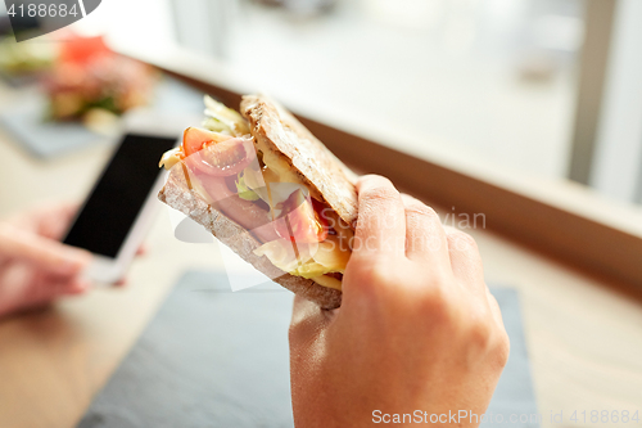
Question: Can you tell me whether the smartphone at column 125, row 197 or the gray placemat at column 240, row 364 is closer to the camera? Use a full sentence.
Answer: Of the smartphone at column 125, row 197 and the gray placemat at column 240, row 364, the shallower in depth is the gray placemat.

